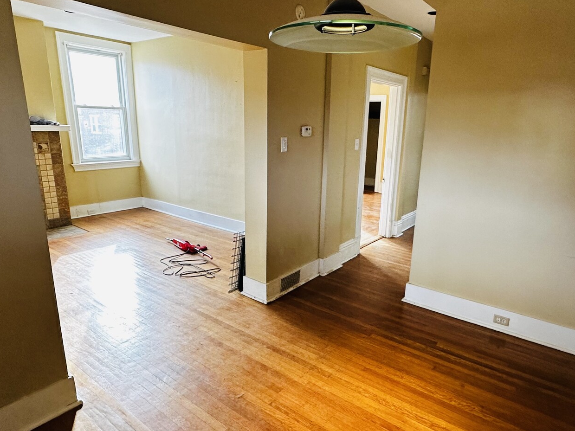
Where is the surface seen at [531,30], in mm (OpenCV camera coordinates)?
(1592, -1202, 2352)

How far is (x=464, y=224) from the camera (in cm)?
281

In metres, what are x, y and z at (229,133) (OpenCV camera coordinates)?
(-0.76, -1.08, 4.94)

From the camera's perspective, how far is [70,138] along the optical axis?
5.53m

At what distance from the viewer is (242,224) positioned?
509cm

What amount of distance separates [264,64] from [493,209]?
2.01 m

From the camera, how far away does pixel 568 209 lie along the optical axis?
93.6 inches

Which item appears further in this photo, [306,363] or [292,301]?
[292,301]

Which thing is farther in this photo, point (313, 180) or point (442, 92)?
point (313, 180)

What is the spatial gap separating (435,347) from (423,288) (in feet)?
2.05

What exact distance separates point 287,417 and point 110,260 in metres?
2.93

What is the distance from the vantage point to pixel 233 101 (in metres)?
4.78

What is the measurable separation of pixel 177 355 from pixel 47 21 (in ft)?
15.4

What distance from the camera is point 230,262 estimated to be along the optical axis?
161 inches

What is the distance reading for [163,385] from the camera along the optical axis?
2184mm

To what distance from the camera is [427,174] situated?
2.90 m

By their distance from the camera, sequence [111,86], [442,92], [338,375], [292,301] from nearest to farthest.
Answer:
[338,375], [442,92], [292,301], [111,86]

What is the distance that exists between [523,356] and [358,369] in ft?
3.86

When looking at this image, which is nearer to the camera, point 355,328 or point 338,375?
point 338,375

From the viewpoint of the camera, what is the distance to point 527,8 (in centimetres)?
234

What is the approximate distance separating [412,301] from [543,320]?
3.16 feet

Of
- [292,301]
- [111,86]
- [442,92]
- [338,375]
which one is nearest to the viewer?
[338,375]

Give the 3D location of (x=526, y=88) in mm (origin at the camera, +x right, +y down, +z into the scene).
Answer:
(1606, -848, 2414)
